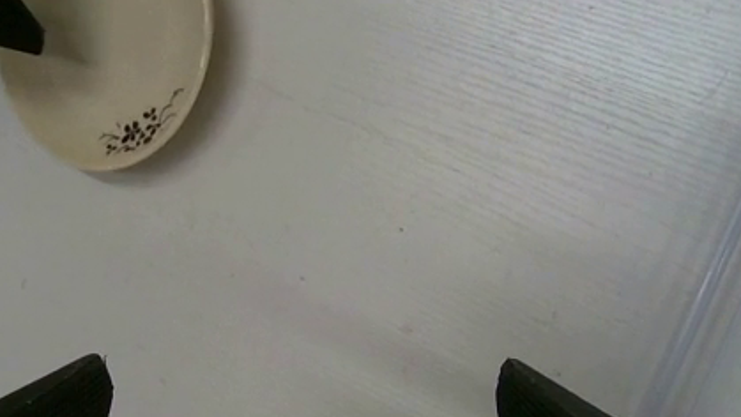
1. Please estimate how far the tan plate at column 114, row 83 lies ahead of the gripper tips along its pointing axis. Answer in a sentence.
The tan plate at column 114, row 83 lies ahead of the gripper tips, along the gripper axis, by 28.1 centimeters.
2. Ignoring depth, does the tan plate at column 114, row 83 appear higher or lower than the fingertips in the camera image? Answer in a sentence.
The tan plate at column 114, row 83 is higher in the camera image.
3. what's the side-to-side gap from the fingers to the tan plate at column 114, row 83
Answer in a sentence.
Lining my fingers up with the tan plate at column 114, row 83 takes a sideways move of 12.8 centimeters to the left.
